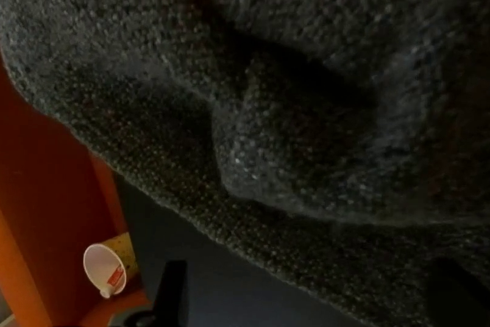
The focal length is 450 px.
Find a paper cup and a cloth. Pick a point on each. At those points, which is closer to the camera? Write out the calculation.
Paper cup: pixel (110, 258), depth ≈ 73.6 cm
Cloth: pixel (367, 134), depth ≈ 13.3 cm
Comparison: 13.3 < 73.6
Answer: cloth
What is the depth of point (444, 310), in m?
0.148
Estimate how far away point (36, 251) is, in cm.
70.8
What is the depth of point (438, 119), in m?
0.118
